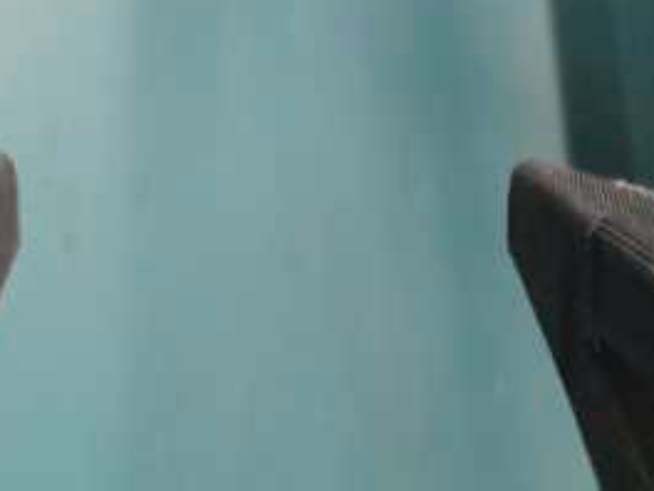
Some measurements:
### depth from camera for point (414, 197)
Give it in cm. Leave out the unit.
31.9

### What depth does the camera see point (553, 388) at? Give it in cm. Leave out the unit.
30.1

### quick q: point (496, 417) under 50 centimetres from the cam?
Yes

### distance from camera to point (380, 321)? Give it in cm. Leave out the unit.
30.5

